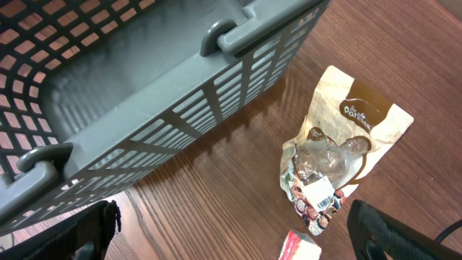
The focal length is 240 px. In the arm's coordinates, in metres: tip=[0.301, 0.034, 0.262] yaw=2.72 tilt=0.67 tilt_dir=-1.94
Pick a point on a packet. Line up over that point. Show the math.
Packet: pixel (355, 125)
Spot straight below the gripper: (237, 189)
Error right in the image ≈ 0.168 m
Error up in the image ≈ 0.093 m
Image right, in the arm's axes = (cos(yaw), sin(yaw)) = (cos(2.72), sin(2.72)) = (-0.912, 0.409)
Image up, in the arm's axes = (-sin(yaw), cos(yaw)) = (-0.409, -0.912)
Move = error right * image right + error up * image up = 0.168 * (-0.912, 0.409) + 0.093 * (-0.409, -0.912) = (-0.191, -0.016) m
New position = tip + move = (0.301, 0.034) + (-0.191, -0.016) = (0.110, 0.018) m
Distance to move = sqrt((-0.191)^2 + (-0.016)^2) = 0.192 m
Lined up before moving (within 0.02 m)? 0.192 >= 0.02, so no
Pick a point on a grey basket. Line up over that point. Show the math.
Grey basket: pixel (154, 68)
Spot straight below the gripper: (237, 189)
Error right in the image ≈ -0.136 m
Error up in the image ≈ 0.190 m
Image right, in the arm's axes = (cos(yaw), sin(yaw)) = (cos(2.72), sin(2.72)) = (-0.912, 0.409)
Image up, in the arm's axes = (-sin(yaw), cos(yaw)) = (-0.409, -0.912)
Move = error right * image right + error up * image up = -0.136 * (-0.912, 0.409) + 0.190 * (-0.409, -0.912) = (0.046, -0.229) m
New position = tip + move = (0.301, 0.034) + (0.046, -0.229) = (0.347, -0.195) m
Distance to move = sqrt(0.046^2 + (-0.229)^2) = 0.234 m
Lined up before moving (within 0.02 m)? 0.234 >= 0.02, so no
